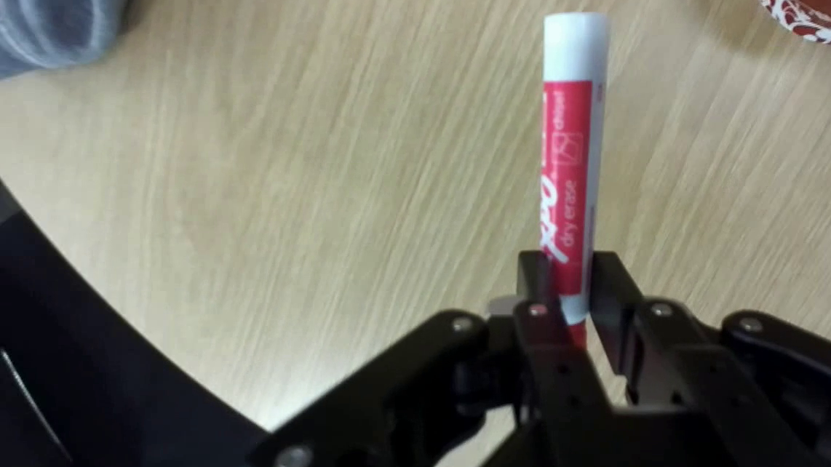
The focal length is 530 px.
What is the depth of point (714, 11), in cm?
23.1
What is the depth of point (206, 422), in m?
0.727
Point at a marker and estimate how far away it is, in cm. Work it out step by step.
Location: (573, 29)
Edge pixels: (540, 178), (598, 180)
Apparent size = sqrt((598 - 540)^2 + (180 - 178)^2) = 58 px
Physical size ≈ 1.6 cm
Distance = focal length * physical size / apparent size = 530 * 1.6 / 58 = 14.6 cm
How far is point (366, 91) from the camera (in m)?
0.270
